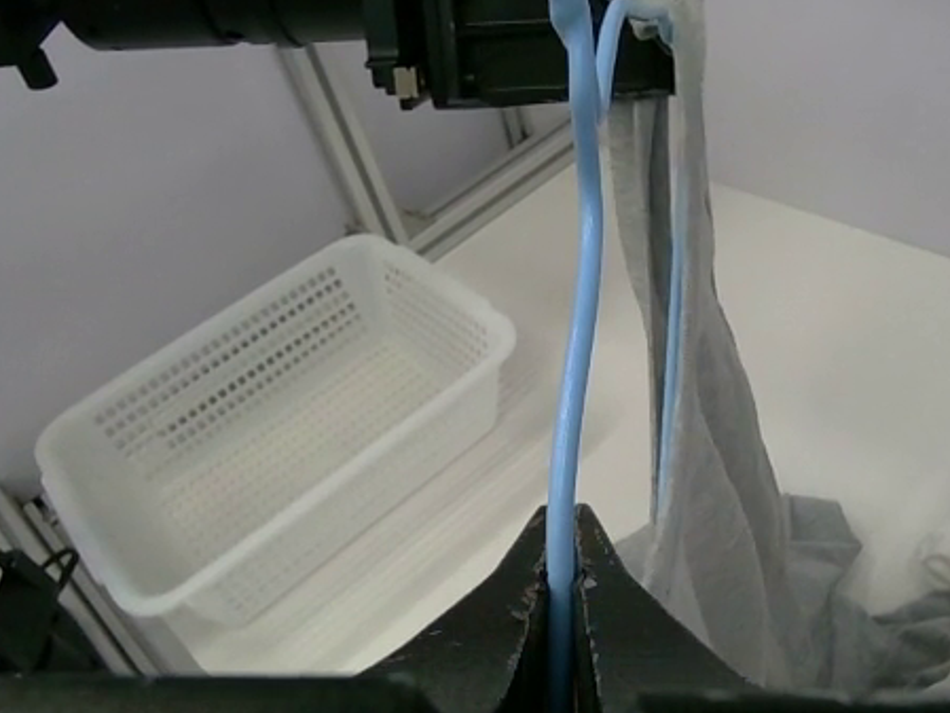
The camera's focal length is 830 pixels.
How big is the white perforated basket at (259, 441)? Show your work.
Actual size ≈ 35.0 cm
Edges: (88, 562), (481, 300)
Apparent size = √((481 − 88)² + (562 − 300)²) = 472 px
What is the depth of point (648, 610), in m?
0.098
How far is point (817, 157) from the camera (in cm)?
81.5
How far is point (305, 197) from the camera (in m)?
0.919
